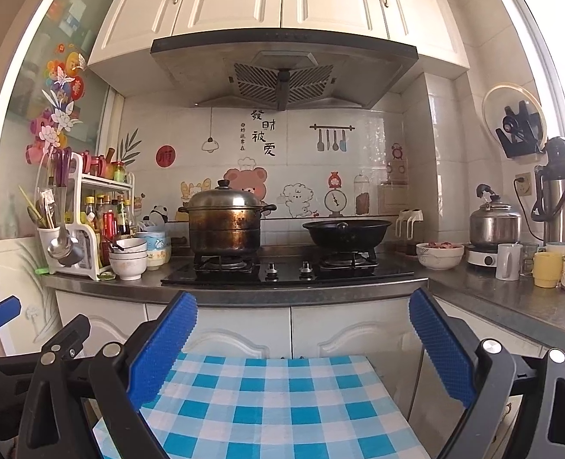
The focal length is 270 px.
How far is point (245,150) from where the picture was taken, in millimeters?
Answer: Around 1165mm.
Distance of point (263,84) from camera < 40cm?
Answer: Nope.
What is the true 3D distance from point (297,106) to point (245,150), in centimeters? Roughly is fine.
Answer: Around 32cm.
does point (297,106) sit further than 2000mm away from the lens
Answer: Nope.
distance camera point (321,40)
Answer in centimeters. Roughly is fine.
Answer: Around 65cm.
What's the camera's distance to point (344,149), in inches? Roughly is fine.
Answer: Around 46in.
